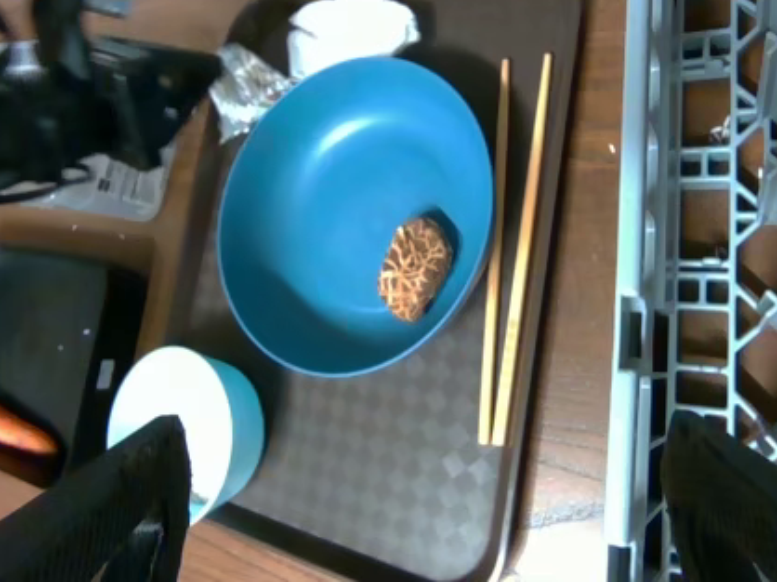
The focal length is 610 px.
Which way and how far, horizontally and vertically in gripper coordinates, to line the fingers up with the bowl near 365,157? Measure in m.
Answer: 0.050 m to the left; 0.051 m down.
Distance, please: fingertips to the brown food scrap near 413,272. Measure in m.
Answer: 0.275 m.
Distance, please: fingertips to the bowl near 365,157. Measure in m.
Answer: 0.352 m.
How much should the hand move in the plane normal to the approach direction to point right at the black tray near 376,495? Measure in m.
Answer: 0.036 m to the left; 0.232 m down.
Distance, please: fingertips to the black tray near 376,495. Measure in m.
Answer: 0.314 m.
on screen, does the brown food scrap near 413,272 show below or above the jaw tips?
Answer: Above.
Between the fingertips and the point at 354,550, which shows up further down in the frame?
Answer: The point at 354,550.
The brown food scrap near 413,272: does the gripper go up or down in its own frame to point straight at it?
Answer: Down.
